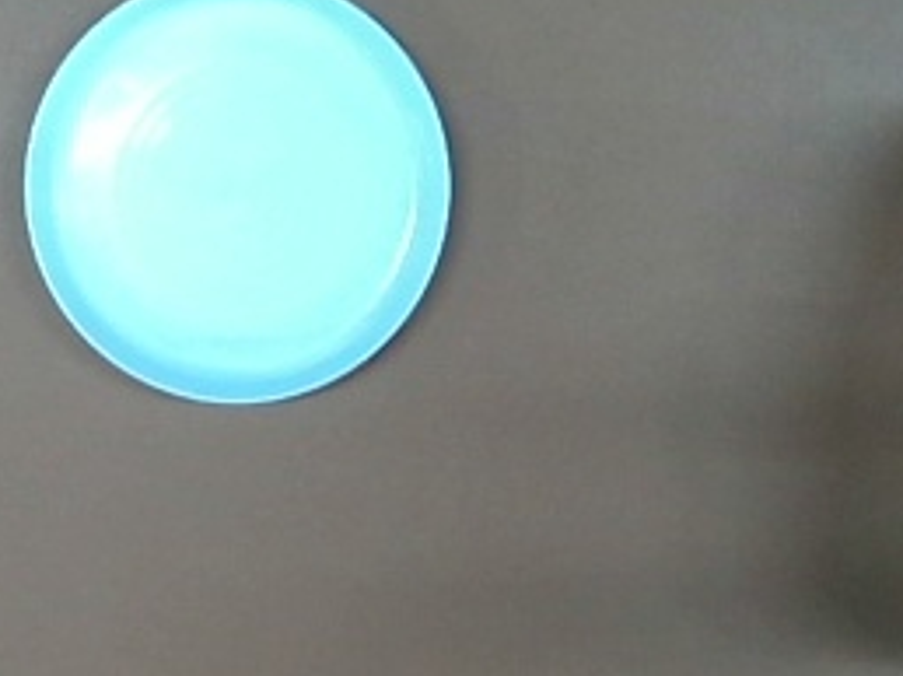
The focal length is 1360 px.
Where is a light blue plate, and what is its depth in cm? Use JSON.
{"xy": [236, 180], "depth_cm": 60.2}
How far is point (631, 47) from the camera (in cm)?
59.4
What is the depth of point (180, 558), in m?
0.642
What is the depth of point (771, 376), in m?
0.619
